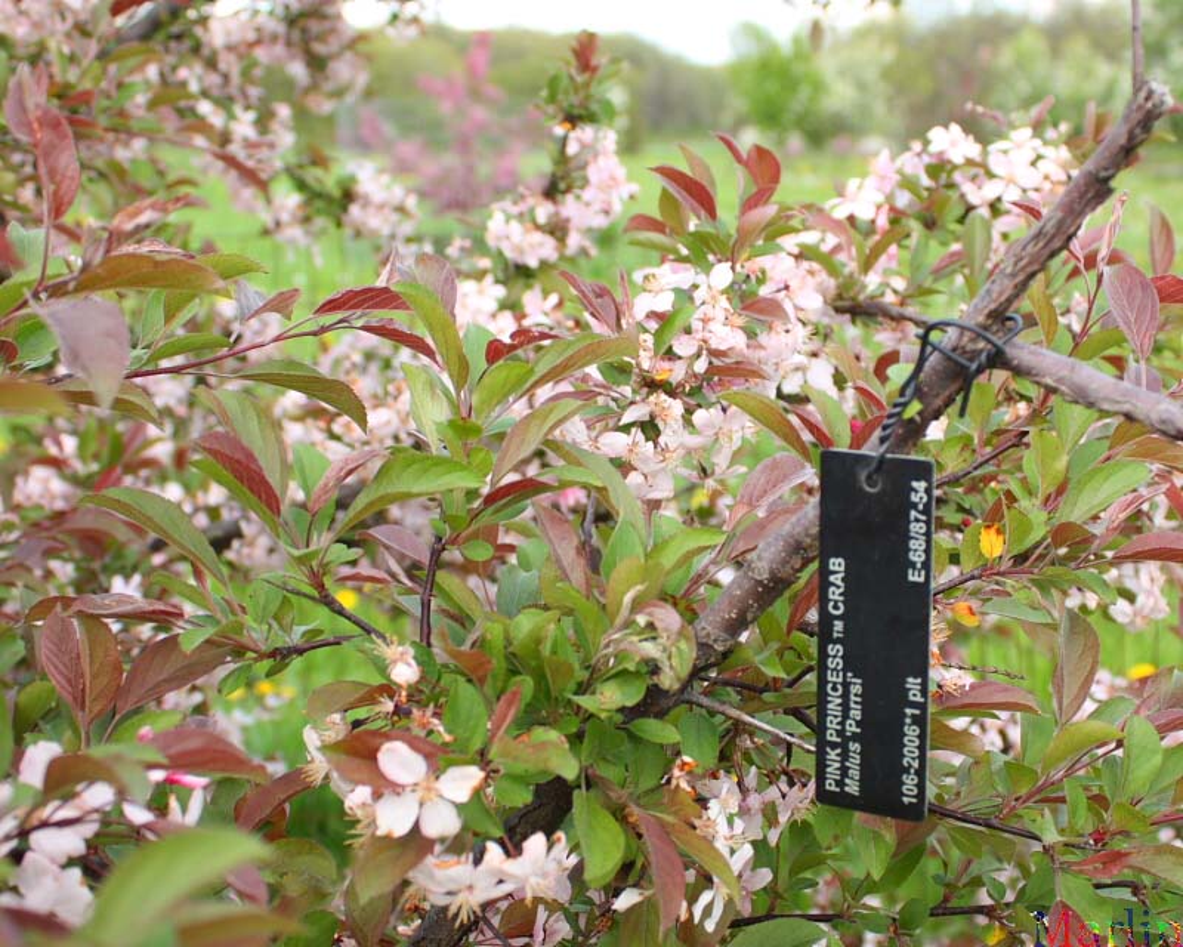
Q: I want to know how far the thin twig at (746, 719) is from the camera.
A: 0.466 m, roughly.
Q: How much distance separates the camera from the black plant tag?
A: 0.451 m or so.
Q: For this image, is the reddish-purple leaf at (108, 607) less than 0.3 m away from the camera? Reply YES or NO.
A: NO
Q: What depth does the camera see the wire twist at?
A: 0.430 m, roughly.
Q: From the camera, how far is the green leaf at (147, 275)?
A: Looks like 0.405 m.
